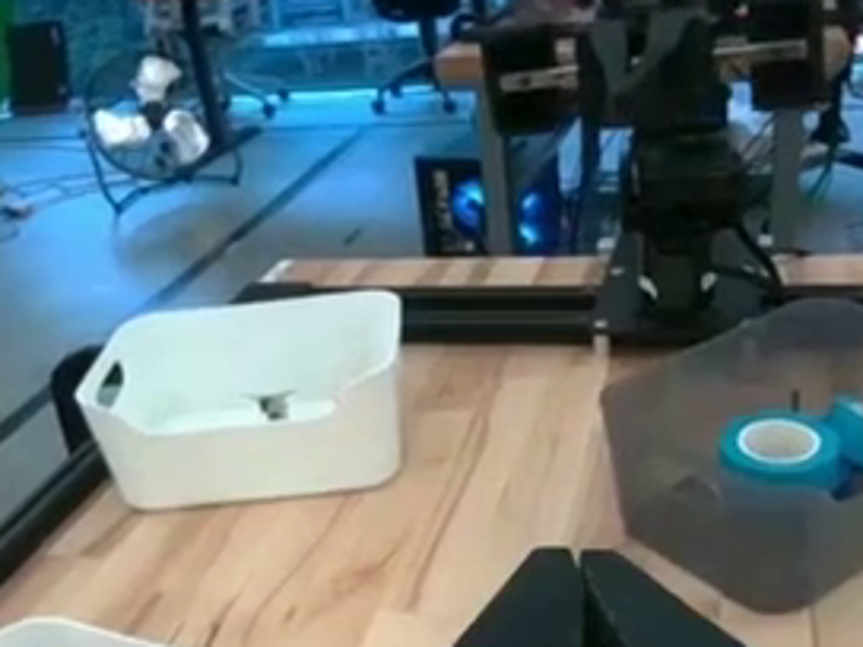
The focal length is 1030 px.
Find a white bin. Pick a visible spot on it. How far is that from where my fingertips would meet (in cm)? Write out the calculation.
Where the fingertips would meet: at (581, 594), depth ≈ 11.0 cm
White bin: at (236, 398), depth ≈ 73.3 cm
Ahead = object depth - fingertip depth = 73.3 - 11.0 = 62.3 cm
Right of the fingertips ≈ -18.8 cm
Down from the fingertips ≈ -3.1 cm
Straight-line distance = √(ahead² + right² + down²) = √(62.3² + (-18.8)² + (-3.1)²) = 65.1 cm
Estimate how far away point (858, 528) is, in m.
0.505
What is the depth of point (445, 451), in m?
0.675
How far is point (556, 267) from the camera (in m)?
0.944
